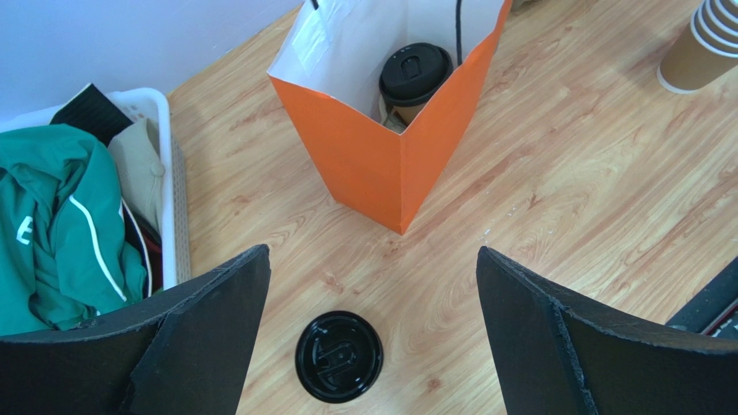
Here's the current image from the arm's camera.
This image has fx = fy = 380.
Operator: Is the breadth of the lid seen at (339, 355) smaller than 20 cm?
Robot: Yes.
Operator: Which is more close to camera, the lid seen at (339, 355) or the tan paper cup seen at (695, 62)?
Robot: The lid is in front.
Operator: Which is the more faraway one, the white basket seen at (142, 102) or the green cloth seen at (72, 271)?
Robot: The white basket is further.
